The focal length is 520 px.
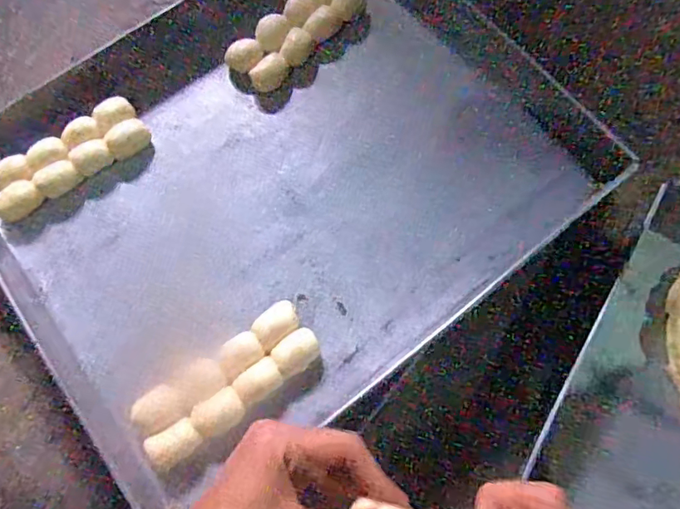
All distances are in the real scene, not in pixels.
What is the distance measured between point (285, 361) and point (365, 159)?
217mm

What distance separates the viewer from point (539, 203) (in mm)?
498

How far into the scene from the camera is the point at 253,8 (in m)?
0.531

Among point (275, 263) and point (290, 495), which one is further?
point (275, 263)

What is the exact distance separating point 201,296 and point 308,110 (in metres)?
0.220

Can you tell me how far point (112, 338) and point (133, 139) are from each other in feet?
0.639

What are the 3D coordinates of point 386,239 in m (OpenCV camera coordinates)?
(0.044, -0.015, 0.505)

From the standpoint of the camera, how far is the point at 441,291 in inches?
19.01

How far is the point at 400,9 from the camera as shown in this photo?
0.548 m

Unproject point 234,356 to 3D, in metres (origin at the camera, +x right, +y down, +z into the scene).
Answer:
(-0.091, 0.088, 0.449)

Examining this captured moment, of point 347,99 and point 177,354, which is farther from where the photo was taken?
point 347,99

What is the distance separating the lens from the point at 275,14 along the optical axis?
53.6 cm

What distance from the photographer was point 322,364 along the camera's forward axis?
0.463 m

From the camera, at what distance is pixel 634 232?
0.492 metres

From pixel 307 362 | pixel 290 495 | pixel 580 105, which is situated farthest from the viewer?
pixel 580 105

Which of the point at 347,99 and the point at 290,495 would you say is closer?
the point at 290,495

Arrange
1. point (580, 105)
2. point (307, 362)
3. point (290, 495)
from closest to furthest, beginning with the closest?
point (290, 495), point (307, 362), point (580, 105)

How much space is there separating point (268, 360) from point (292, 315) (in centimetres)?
4.4

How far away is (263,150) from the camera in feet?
1.701

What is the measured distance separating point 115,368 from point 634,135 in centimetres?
51.2

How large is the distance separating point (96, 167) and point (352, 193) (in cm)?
25.2

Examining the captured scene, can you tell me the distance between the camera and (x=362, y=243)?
0.503 m

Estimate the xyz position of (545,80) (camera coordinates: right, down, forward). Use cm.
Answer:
(19.8, -16.9, 51.0)
